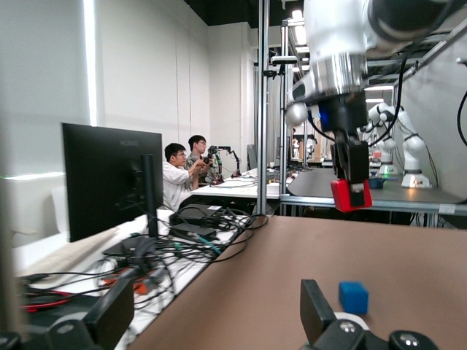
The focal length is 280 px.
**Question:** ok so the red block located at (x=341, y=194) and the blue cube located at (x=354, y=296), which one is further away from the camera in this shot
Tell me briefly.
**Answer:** The blue cube sits farther back.

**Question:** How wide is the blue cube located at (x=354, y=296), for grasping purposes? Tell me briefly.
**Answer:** Looks like 65 mm.

